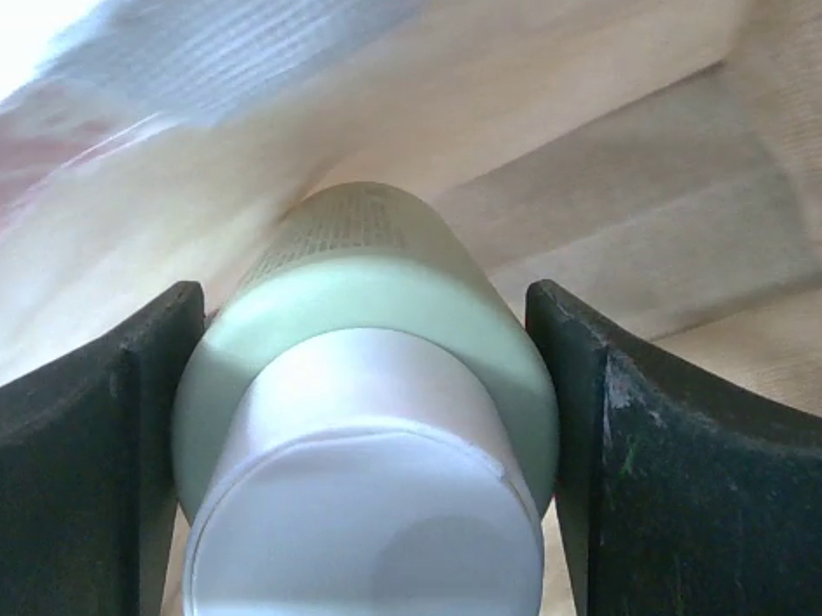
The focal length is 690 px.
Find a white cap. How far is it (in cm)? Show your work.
Pixel: (367, 503)
Edge pixels: (212, 479), (522, 479)
Apparent size = 522 - 212 = 310 px
Actual size ≈ 3.8 cm
Distance from the camera = focal length × actual size / apparent size = 690 × 3.8 / 310 = 8.5 cm
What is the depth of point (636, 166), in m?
0.287
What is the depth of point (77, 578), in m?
0.084
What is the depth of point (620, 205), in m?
0.293
